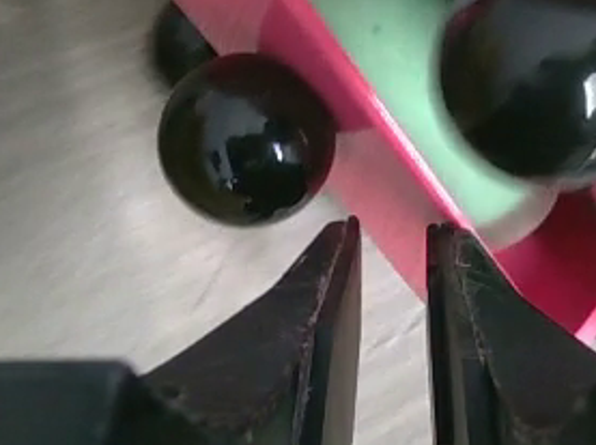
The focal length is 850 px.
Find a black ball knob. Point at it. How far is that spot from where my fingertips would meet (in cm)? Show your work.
Where the fingertips would meet: at (398, 251), depth: about 14.9 cm
Black ball knob: at (246, 134), depth: about 14.0 cm
Forward = object depth - fingertip depth = 14.0 - 14.9 = -0.9 cm
Right of the fingertips: about -2.5 cm
Down from the fingertips: about -2.0 cm
Straight-line distance = sqrt(forward^2 + right^2 + down^2) = sqrt((-0.9)^2 + (-2.5)^2 + (-2.0)^2) = 3.3 cm
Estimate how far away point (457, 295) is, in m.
0.11
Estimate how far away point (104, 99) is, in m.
0.22
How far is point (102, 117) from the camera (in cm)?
22.3
